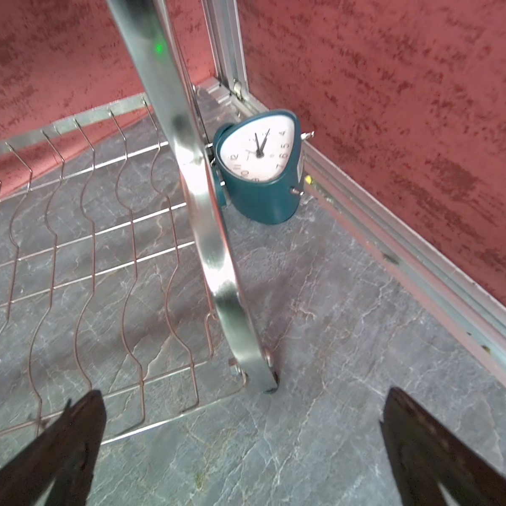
lateral and vertical gripper move to the teal alarm clock = Right 18 millimeters, up 49 millimeters
side offset from the fingertips to the dish rack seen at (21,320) = Left 204 millimeters
forward distance from the fingertips along the tool axis to the dish rack = 152 millimeters
forward gap from the jaw tips along the tool axis to the teal alarm clock = 195 millimeters
